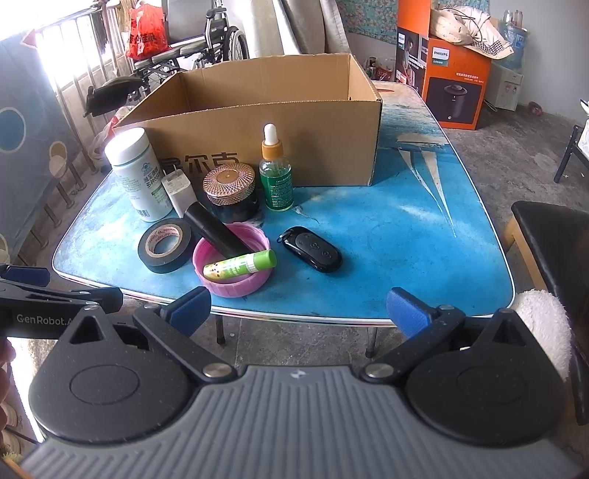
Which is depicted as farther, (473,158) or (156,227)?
(473,158)

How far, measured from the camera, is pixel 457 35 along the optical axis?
0.97 metres

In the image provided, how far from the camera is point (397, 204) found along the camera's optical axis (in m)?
0.32

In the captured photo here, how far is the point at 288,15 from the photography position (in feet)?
3.54

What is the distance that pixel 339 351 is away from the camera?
2.174 ft

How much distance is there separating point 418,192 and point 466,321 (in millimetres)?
281

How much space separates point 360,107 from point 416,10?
1.40 m

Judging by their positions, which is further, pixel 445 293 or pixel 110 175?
pixel 110 175

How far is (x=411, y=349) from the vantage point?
63mm

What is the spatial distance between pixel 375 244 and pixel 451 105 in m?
1.47

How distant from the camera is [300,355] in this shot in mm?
663

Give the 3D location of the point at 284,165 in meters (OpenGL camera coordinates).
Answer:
(-0.014, 0.061, -0.284)

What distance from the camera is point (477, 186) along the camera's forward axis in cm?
106.2

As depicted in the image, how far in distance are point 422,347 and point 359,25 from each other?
217.0 cm

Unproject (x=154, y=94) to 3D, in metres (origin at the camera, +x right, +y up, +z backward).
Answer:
(-0.226, 0.205, -0.356)

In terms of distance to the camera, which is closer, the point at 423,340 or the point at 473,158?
the point at 423,340

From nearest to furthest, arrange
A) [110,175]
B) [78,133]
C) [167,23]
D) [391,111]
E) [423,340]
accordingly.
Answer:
[423,340] → [110,175] → [391,111] → [78,133] → [167,23]

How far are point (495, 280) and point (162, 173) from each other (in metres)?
0.41

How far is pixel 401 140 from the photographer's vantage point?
41.7cm

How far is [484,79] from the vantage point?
1139 mm

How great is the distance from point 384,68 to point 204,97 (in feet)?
6.00

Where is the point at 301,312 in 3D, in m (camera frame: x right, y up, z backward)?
(0.002, -0.077, -0.235)

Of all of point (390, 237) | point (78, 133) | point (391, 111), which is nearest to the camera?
point (390, 237)
